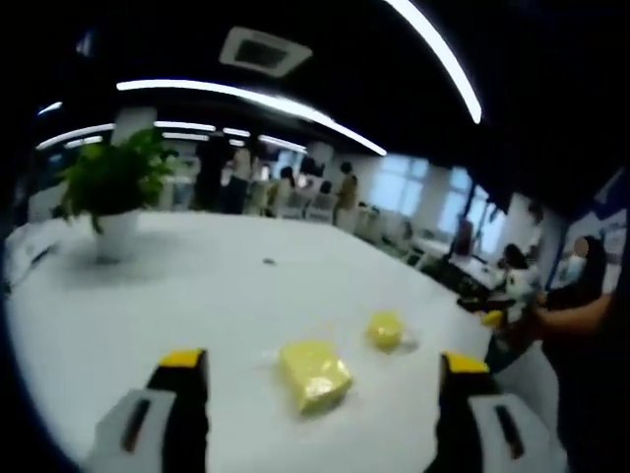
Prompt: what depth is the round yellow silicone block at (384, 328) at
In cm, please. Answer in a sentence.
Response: From the lens, the round yellow silicone block at (384, 328) is about 36.5 centimetres away.

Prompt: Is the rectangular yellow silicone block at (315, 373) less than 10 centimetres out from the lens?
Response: Nope.

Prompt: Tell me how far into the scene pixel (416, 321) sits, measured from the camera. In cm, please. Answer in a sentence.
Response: In this image, the depth of pixel (416, 321) is roughly 48.7 centimetres.

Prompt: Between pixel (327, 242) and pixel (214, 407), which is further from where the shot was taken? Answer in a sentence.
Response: Comparing pixel (214, 407) with pixel (327, 242), the object at greater depth is pixel (327, 242).

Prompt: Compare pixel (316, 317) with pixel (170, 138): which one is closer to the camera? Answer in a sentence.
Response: Between pixel (316, 317) and pixel (170, 138), the one that comes first in depth is pixel (316, 317).

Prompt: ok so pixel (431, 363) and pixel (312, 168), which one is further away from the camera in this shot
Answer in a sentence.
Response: Of pixel (431, 363) and pixel (312, 168), the one sitting further away is pixel (312, 168).

